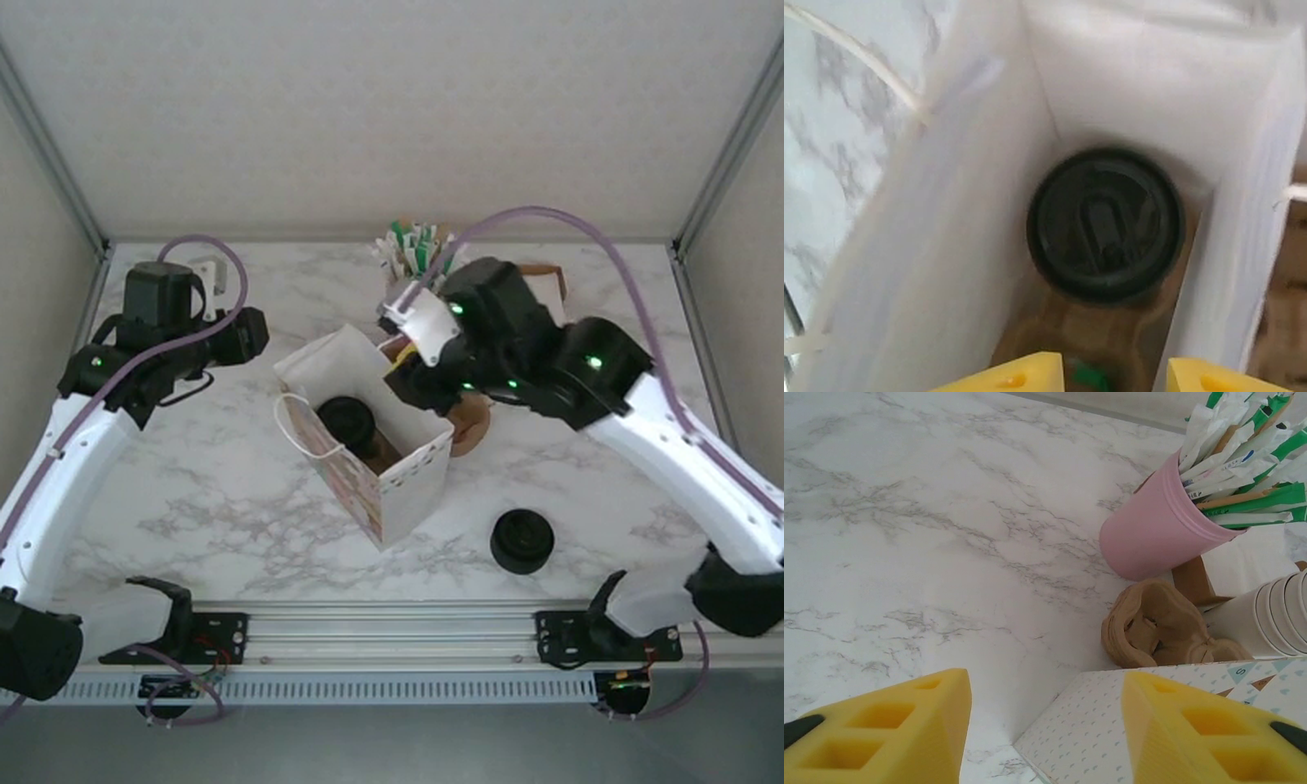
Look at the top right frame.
Does reaching the takeout coffee carrier at pixel [1087, 325] mean moving the hand left or right?
=> left
Give the depth of the takeout coffee carrier at pixel [1087, 325] relative to the camera. Measure in cm.
=> 36.9 centimeters
